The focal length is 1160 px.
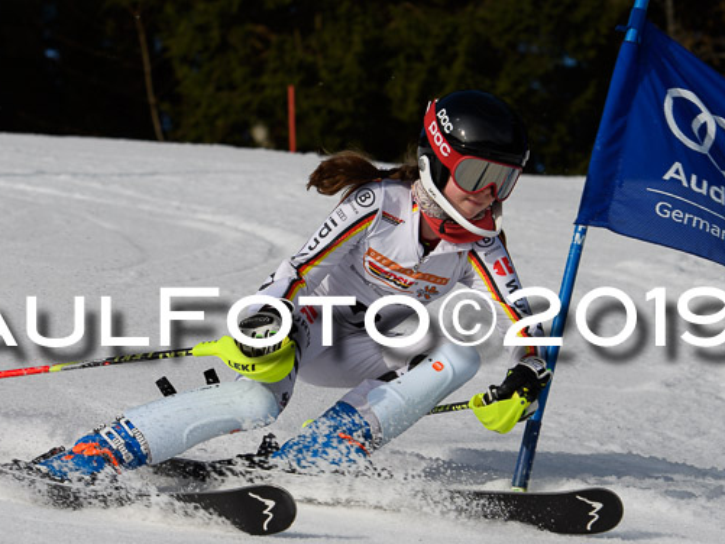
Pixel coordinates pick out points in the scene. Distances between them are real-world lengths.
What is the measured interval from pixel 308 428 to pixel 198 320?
3.66m

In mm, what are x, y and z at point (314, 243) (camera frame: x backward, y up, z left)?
(-3817, 92, 157)

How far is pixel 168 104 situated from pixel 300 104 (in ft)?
15.9

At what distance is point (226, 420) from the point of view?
3467 mm

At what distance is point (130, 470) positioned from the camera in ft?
11.9

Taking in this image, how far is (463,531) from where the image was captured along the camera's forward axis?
3518 millimetres

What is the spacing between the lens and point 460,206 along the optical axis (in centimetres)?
372

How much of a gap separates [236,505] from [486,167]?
1.32m

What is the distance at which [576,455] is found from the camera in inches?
201

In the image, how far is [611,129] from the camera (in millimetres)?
4213

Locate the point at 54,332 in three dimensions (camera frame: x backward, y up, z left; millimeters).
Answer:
(-6576, -342, 1759)

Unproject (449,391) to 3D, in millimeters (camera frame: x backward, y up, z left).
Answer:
(-3768, -385, -280)

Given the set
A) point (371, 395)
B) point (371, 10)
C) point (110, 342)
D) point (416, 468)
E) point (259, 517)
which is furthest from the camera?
point (371, 10)

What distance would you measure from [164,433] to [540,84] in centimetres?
1963

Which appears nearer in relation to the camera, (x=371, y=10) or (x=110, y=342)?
(x=110, y=342)

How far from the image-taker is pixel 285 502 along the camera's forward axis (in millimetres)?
3109

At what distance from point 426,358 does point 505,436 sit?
5.56 ft

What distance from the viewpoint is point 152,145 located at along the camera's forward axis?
14684mm

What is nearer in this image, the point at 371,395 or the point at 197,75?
the point at 371,395

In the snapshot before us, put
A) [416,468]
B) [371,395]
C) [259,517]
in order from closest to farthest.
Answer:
[259,517], [371,395], [416,468]

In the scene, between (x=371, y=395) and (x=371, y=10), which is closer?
(x=371, y=395)

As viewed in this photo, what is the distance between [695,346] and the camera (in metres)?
7.34

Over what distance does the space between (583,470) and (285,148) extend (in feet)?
64.8
